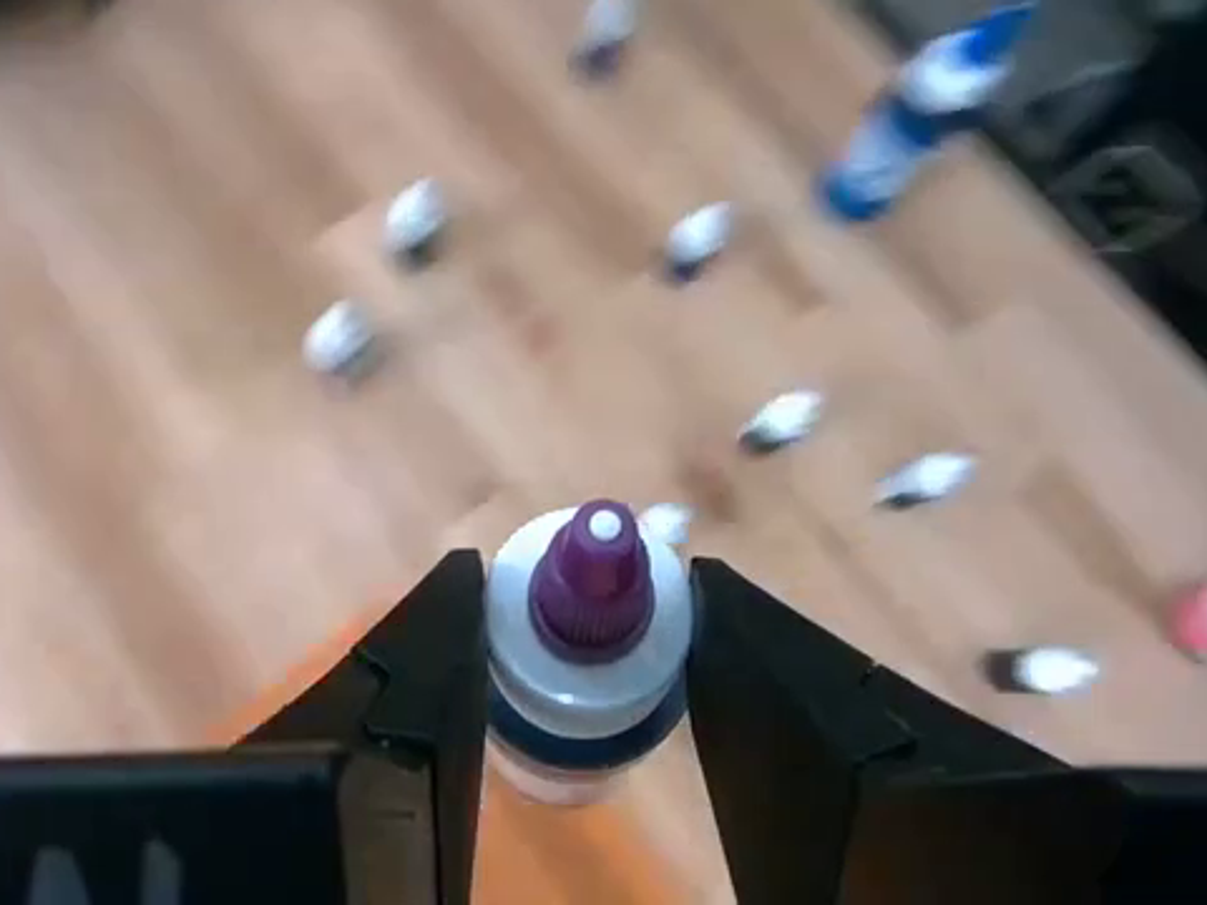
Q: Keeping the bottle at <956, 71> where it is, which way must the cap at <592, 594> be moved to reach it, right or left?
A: right
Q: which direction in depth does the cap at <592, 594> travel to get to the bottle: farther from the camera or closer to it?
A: farther
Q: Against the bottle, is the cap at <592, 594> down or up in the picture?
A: down
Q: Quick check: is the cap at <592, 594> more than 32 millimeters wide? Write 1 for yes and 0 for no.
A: 0
